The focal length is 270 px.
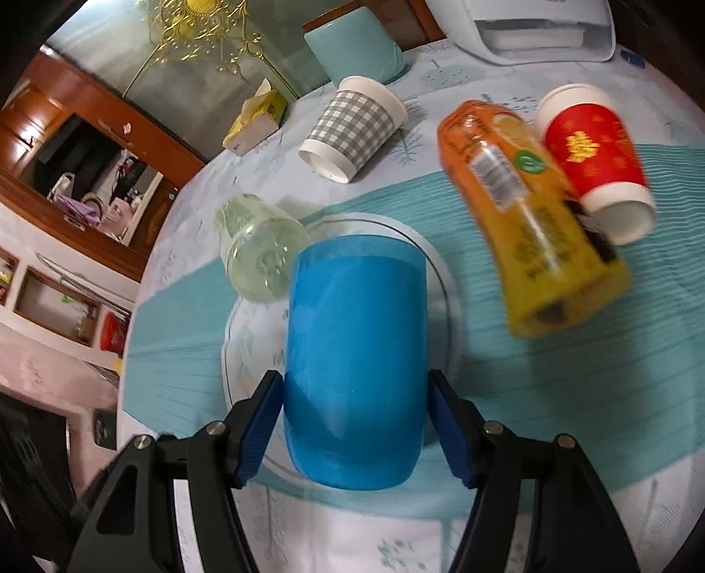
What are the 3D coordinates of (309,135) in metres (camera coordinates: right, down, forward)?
(-0.036, -0.140, 0.191)

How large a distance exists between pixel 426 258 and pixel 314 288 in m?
0.087

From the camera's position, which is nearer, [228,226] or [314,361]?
[314,361]

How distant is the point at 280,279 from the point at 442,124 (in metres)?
0.153

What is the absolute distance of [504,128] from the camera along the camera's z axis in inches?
3.78

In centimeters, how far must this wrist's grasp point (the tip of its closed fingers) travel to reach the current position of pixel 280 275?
10.1

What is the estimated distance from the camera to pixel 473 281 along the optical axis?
143 millimetres

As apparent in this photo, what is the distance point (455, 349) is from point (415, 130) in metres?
0.202

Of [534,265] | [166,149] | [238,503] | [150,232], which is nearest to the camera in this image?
[534,265]

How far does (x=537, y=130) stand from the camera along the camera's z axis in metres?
0.112

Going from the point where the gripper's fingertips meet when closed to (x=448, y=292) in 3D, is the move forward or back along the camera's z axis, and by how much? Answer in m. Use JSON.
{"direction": "forward", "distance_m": 0.019}

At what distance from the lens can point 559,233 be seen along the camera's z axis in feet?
0.235

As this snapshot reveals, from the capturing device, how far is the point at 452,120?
11.9 centimetres

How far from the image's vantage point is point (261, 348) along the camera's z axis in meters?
0.206

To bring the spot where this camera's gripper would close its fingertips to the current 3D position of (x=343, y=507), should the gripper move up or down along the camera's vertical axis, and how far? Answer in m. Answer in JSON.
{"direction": "down", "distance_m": 0.086}

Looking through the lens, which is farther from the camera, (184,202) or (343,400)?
(184,202)

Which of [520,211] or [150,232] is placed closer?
[520,211]

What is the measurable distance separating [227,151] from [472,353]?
61.2 centimetres

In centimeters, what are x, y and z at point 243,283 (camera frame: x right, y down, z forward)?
(-7.7, -1.4, 17.6)

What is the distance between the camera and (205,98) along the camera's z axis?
402mm

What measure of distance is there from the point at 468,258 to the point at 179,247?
459 millimetres

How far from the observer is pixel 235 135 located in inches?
14.53

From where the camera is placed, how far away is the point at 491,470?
0.179ft

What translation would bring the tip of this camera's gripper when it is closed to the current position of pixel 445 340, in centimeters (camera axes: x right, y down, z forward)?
(4.9, -1.7, 1.0)

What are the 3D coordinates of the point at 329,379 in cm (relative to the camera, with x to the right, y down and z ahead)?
(-0.9, 2.7, 9.5)

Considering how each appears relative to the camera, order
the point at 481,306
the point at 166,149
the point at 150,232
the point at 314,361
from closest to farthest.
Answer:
the point at 314,361 → the point at 481,306 → the point at 166,149 → the point at 150,232

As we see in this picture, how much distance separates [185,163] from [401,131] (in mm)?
618
